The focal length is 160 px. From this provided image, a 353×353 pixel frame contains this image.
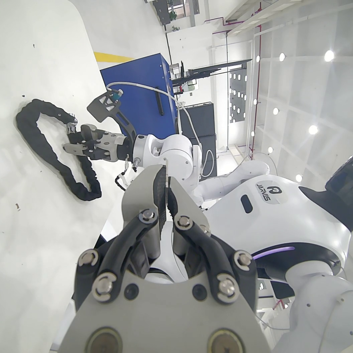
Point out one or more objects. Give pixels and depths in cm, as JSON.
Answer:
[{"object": "key", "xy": [167, 189], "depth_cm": 12.2}]

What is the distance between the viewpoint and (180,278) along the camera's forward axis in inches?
19.57

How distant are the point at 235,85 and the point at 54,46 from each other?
6865 millimetres

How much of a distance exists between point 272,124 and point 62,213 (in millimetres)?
6854

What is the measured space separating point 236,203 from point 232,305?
1.484 feet

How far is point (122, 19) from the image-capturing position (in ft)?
8.382

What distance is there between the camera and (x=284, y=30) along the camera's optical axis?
431.1cm

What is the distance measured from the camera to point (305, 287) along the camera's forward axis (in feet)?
0.987

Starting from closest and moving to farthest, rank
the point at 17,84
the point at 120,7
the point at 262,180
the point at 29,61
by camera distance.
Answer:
1. the point at 17,84
2. the point at 29,61
3. the point at 262,180
4. the point at 120,7

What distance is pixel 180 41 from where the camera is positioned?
588.8cm

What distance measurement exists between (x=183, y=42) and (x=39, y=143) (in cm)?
754.4

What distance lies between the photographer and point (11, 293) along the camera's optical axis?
191 mm

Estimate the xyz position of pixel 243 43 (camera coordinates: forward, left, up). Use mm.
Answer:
(5968, -2576, 5050)

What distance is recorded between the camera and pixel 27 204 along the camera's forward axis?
243 mm

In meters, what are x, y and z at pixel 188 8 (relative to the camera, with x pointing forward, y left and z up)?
(5.325, -0.434, 5.885)

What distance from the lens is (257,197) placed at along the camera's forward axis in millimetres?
433

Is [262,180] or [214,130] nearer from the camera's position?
[262,180]
